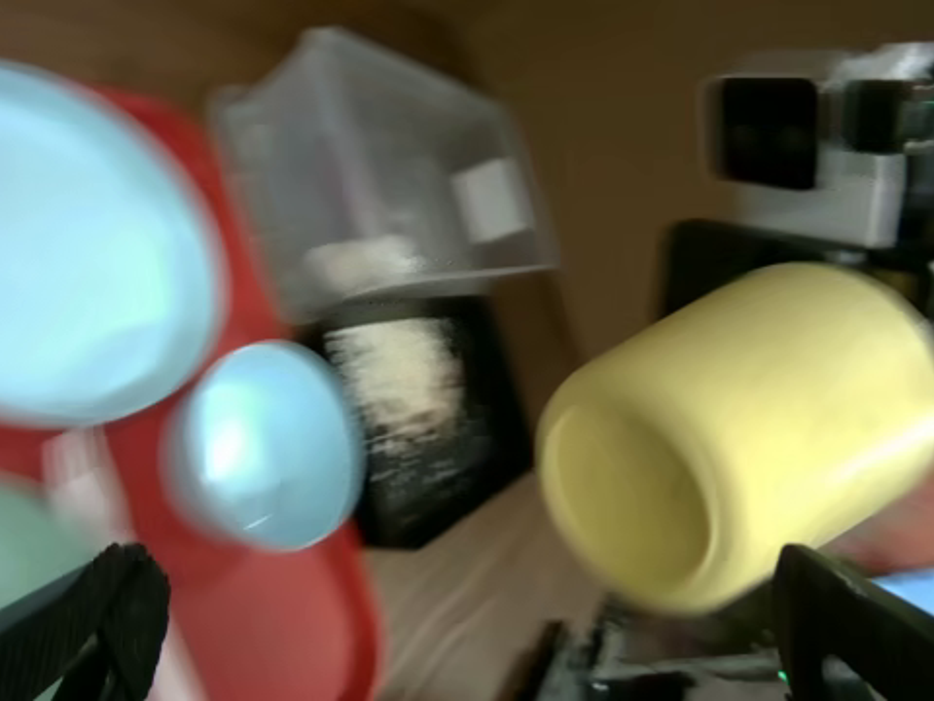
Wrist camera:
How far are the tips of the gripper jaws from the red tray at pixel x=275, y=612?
Roughly 32.7 cm.
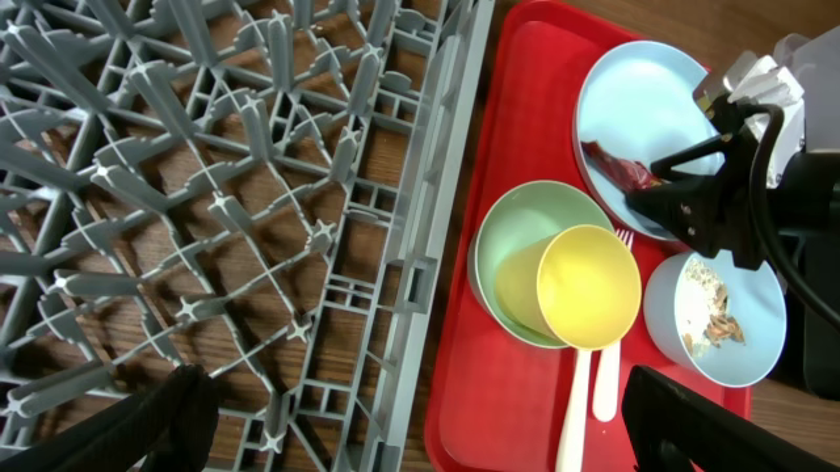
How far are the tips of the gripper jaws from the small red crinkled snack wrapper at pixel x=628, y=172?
Roughly 34.2 cm.
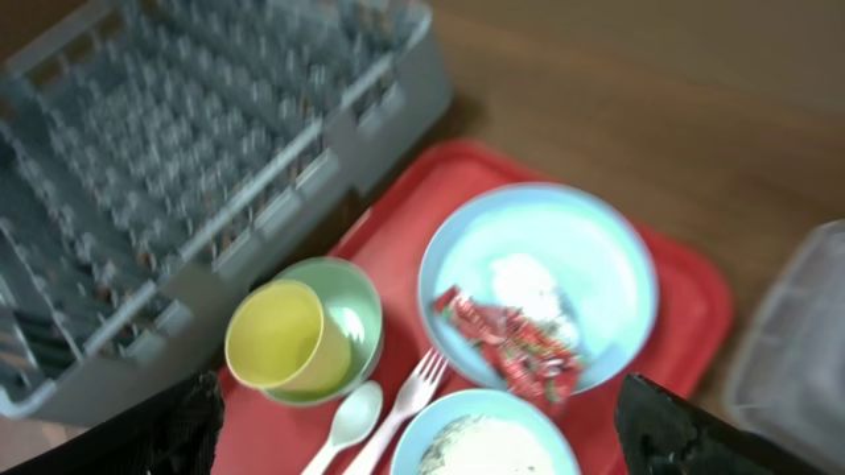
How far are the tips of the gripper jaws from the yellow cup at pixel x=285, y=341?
Roughly 27.3 cm.
